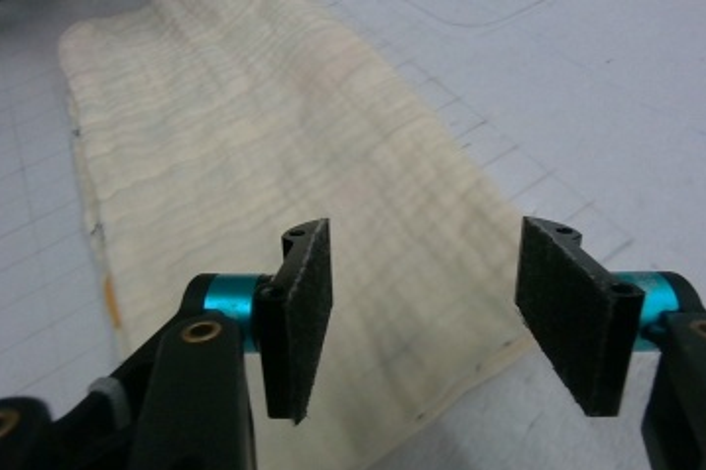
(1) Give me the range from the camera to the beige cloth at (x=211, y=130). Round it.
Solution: 8 in.
